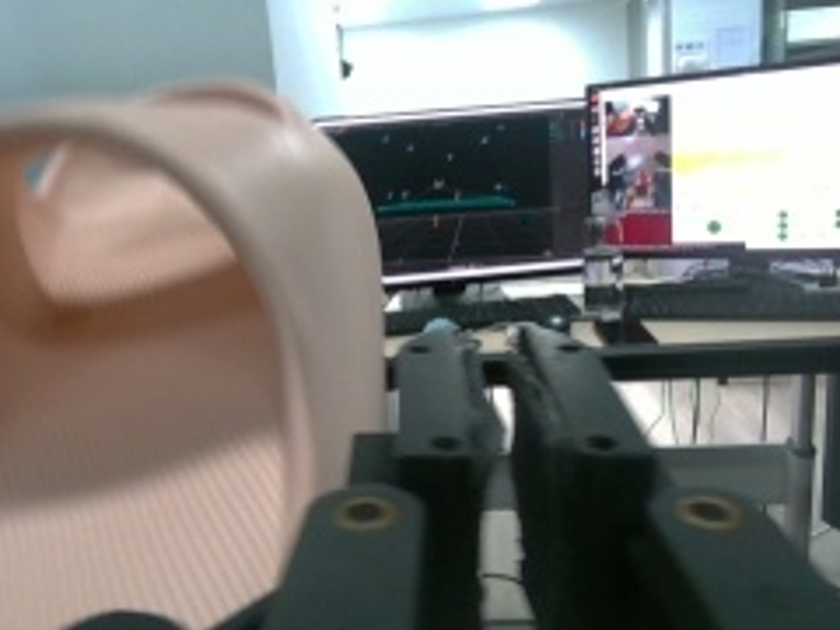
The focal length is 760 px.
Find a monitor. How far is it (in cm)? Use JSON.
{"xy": [470, 173], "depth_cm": 156.0}
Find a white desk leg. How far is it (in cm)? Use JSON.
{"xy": [803, 421], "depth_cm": 156.3}
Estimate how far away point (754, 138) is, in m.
1.440
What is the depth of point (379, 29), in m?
4.372
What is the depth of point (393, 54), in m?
4.413
